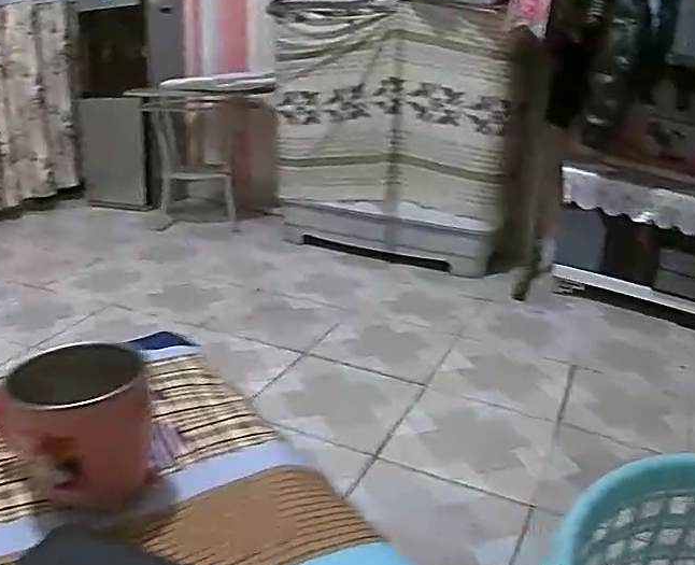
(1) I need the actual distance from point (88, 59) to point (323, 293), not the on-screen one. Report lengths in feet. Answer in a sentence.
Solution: It's about 5.5 feet.
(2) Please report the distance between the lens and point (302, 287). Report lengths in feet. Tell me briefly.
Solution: 6.5 feet, roughly.
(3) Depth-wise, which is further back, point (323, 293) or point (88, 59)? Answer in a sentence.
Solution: That would be point (88, 59).
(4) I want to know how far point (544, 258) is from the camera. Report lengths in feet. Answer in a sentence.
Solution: It's roughly 7.4 feet from the lens.
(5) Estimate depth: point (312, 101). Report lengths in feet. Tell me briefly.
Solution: Estimated at 7.1 feet.
